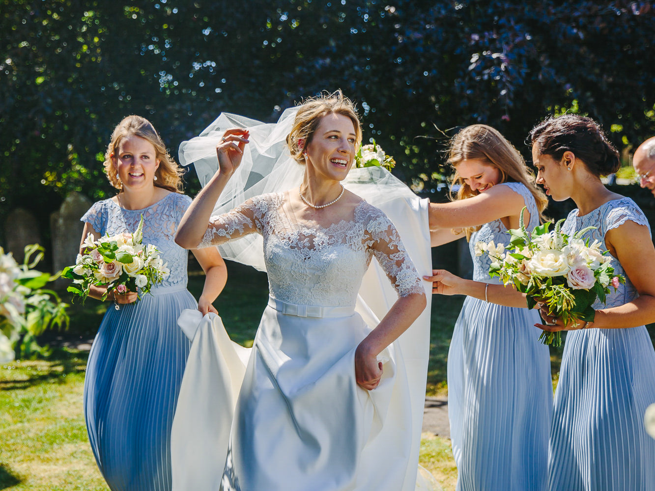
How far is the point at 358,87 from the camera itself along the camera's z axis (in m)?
11.0

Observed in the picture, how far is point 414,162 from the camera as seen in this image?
12428mm

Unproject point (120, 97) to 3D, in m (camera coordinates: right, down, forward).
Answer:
(-3.81, -2.73, 11.38)

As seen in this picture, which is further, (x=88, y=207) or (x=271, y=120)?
(x=88, y=207)

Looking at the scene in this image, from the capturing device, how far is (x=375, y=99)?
445 inches

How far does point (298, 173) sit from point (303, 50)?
908 centimetres

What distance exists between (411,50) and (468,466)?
8526mm

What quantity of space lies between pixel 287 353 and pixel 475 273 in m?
1.68

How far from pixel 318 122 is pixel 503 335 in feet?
5.66

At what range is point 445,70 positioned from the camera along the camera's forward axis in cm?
1136

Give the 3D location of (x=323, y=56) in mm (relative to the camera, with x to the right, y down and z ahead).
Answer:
(-82, -3469, 11328)

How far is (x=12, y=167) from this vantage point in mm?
12399

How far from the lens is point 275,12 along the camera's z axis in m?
11.7

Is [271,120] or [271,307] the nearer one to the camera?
[271,307]

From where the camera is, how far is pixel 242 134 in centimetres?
324

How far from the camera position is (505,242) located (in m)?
3.88

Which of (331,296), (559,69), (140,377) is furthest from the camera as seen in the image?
(559,69)

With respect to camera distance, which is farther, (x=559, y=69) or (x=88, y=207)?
(x=88, y=207)

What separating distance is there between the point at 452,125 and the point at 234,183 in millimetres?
8814

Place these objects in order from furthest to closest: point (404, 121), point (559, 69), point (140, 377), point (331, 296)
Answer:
point (404, 121), point (559, 69), point (140, 377), point (331, 296)

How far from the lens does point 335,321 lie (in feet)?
10.1

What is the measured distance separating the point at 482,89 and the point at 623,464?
8058 mm

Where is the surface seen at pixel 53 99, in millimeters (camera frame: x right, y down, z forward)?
(-4762, -2539, 10725)
